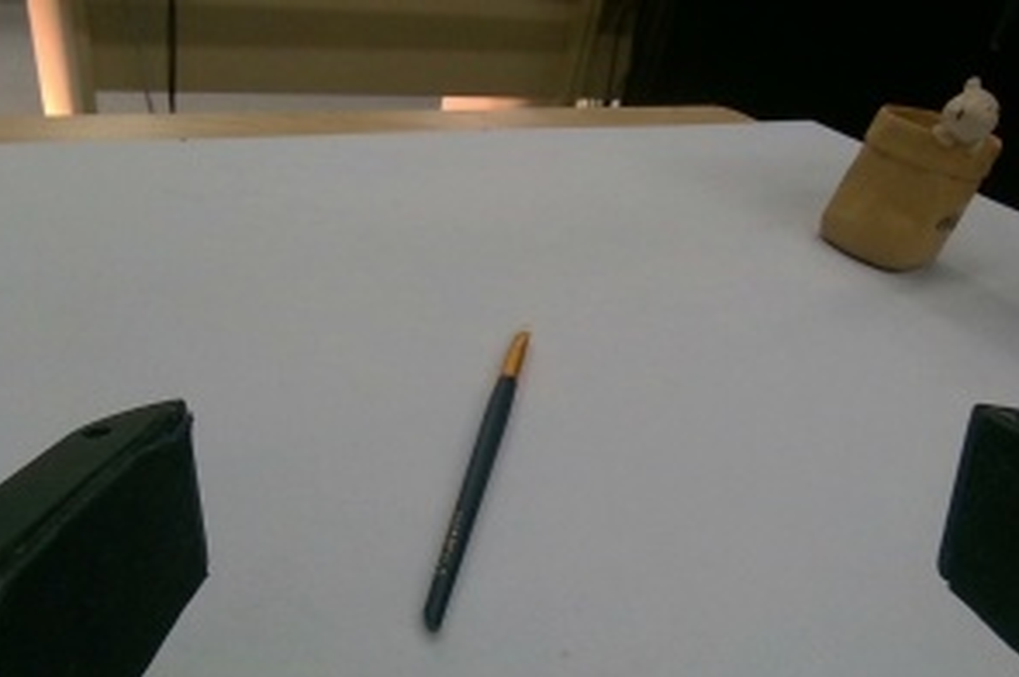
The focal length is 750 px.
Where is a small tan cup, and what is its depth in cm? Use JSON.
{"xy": [906, 184], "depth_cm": 41.5}
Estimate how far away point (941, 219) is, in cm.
42.2
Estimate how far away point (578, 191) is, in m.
0.443
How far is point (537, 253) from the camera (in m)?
0.363
